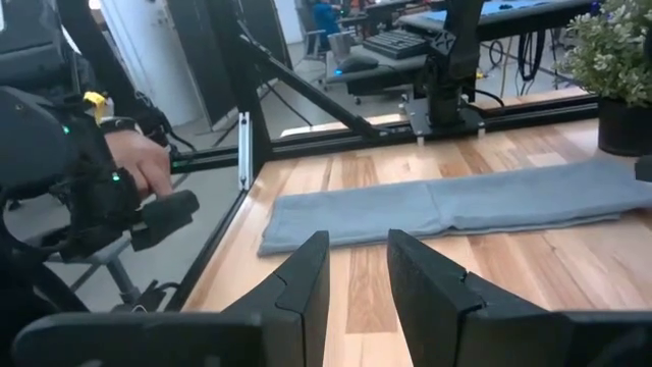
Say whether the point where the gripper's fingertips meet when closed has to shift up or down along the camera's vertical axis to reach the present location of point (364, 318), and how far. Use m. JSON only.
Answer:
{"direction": "down", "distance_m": 0.108}

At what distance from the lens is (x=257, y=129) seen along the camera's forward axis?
25.28 inches

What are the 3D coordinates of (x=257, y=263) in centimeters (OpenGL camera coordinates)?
(-8.6, -9.8, -40.8)

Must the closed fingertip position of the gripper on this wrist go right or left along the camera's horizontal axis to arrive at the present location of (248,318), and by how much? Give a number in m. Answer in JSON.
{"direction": "left", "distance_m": 0.019}

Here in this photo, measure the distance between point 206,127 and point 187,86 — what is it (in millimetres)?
585

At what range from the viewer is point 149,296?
1.101ft

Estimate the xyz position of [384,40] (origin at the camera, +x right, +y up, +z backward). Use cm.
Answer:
(20.4, 50.7, -116.4)

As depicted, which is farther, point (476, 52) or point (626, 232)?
point (476, 52)

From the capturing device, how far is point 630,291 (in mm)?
282

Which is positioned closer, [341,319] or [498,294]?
[498,294]

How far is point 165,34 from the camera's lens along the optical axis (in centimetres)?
350.7

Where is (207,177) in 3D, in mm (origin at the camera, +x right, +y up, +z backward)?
(-239, 12, -660)

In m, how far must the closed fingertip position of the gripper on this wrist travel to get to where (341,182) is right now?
0.434

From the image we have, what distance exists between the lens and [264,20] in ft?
13.640

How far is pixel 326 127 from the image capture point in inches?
29.33

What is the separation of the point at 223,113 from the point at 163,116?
3201 millimetres

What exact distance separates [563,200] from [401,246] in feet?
1.285

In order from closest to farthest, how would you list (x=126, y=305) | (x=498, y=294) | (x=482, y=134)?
(x=498, y=294) < (x=126, y=305) < (x=482, y=134)

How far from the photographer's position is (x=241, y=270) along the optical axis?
40.2 centimetres

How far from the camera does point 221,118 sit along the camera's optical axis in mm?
3733

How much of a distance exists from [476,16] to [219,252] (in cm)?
51.2

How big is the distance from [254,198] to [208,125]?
11.093ft

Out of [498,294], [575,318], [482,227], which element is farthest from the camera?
[482,227]

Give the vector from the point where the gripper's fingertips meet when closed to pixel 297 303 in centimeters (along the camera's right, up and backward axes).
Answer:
(-1.6, -0.4, 4.8)

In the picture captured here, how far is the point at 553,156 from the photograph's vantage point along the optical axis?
49.2cm

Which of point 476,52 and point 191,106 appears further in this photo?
point 191,106

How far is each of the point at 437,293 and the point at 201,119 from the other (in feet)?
13.524
